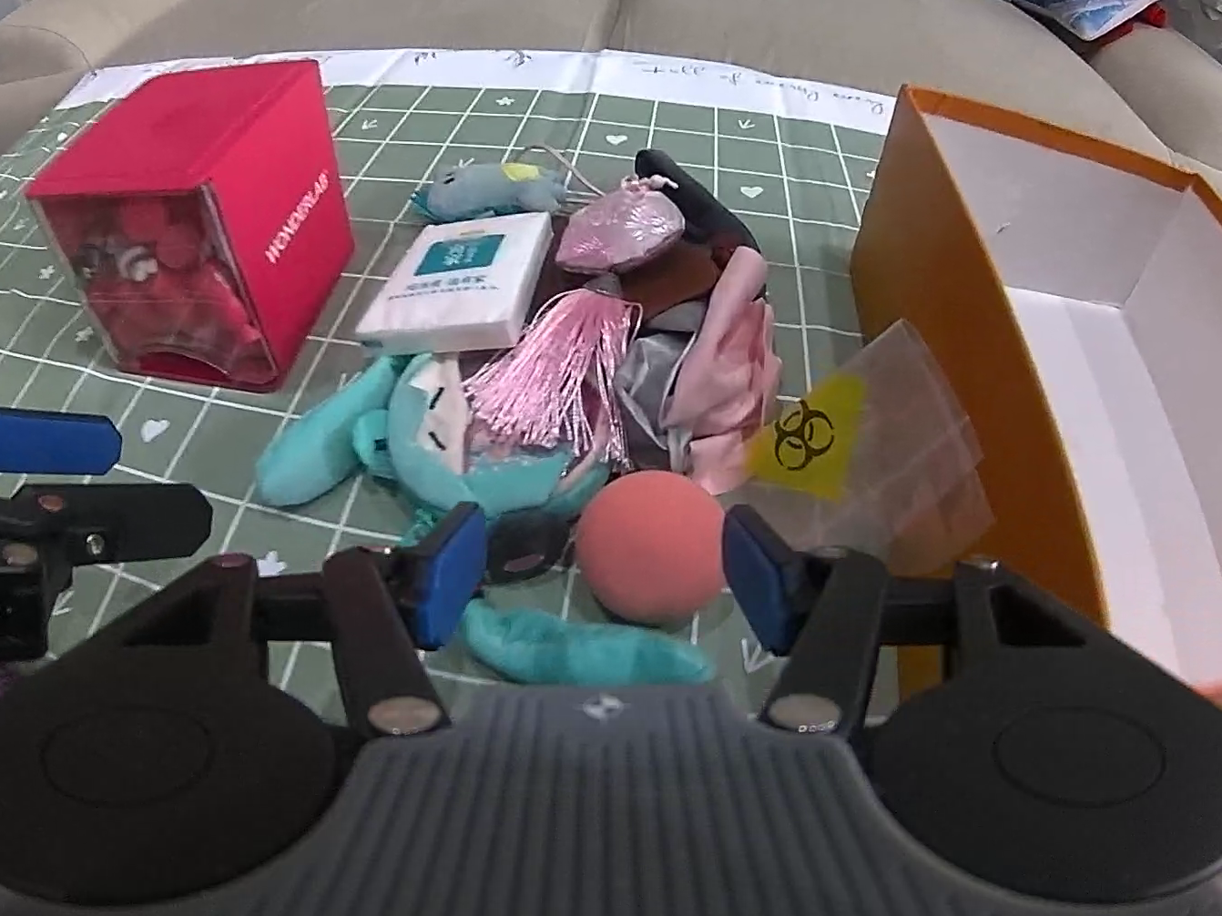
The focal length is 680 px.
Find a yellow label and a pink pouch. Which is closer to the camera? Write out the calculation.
Yellow label: at (809, 440), depth ≈ 24.9 cm
Pink pouch: at (632, 225), depth ≈ 31.7 cm
Depths: 24.9 < 31.7
Closer to the camera: yellow label
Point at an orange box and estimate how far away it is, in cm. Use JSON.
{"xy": [935, 271], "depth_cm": 25.2}
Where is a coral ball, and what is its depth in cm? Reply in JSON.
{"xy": [649, 548], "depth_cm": 22.0}
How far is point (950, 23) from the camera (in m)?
0.734
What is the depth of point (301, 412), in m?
0.291
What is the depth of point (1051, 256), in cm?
36.1
